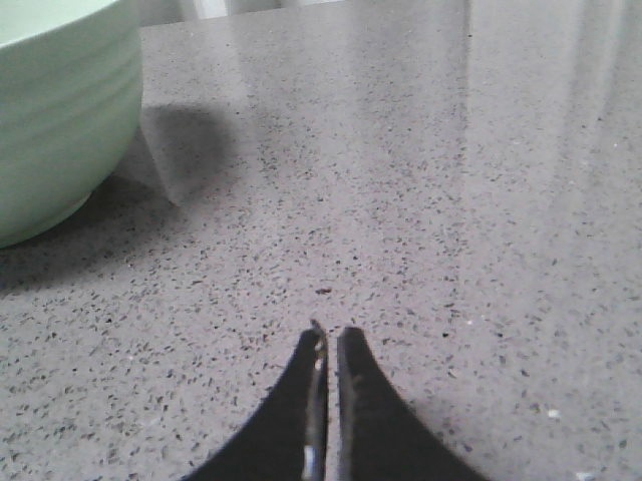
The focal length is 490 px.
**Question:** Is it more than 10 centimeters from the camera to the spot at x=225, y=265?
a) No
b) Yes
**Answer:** b) Yes

